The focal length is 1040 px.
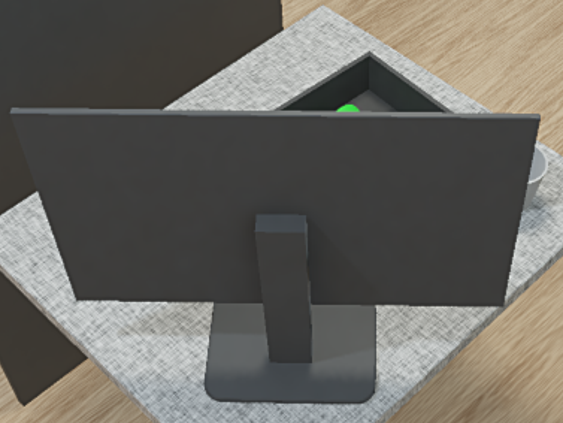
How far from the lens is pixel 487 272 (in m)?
1.221

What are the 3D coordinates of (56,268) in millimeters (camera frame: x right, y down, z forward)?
(-315, 80, 1482)

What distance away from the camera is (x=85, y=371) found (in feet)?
6.952

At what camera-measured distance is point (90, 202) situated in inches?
45.86

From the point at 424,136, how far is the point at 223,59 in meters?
0.918

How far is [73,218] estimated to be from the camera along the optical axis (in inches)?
46.81

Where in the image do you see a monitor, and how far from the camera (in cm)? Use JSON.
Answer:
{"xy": [284, 226], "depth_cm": 114.8}

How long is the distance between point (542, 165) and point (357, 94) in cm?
33.9

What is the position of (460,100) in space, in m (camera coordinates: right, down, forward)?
(0.286, -0.176, 1.656)

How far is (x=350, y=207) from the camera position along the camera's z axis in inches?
45.04

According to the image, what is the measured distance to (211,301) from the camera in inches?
51.12

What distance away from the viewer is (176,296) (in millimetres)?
1295

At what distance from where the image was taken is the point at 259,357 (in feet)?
4.453
